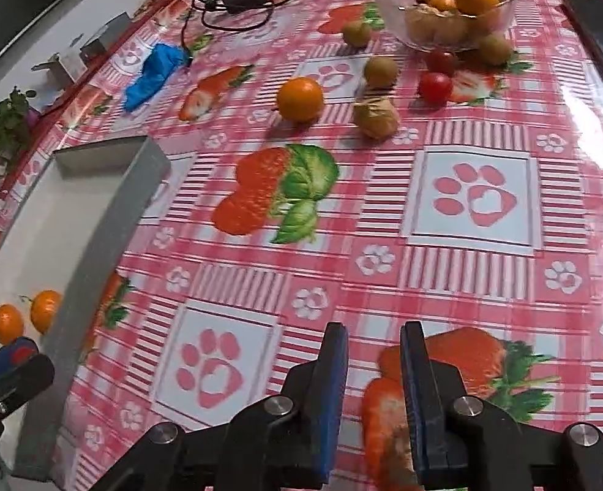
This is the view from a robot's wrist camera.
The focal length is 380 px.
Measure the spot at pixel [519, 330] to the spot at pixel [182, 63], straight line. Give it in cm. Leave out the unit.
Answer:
47.9
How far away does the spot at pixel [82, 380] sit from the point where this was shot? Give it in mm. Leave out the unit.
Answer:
226
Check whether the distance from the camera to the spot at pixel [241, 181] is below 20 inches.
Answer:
Yes.
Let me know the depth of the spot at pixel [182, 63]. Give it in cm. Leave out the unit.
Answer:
44.0
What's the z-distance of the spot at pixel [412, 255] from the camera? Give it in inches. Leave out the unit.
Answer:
7.3
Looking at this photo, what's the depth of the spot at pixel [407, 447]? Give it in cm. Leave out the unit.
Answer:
13.9
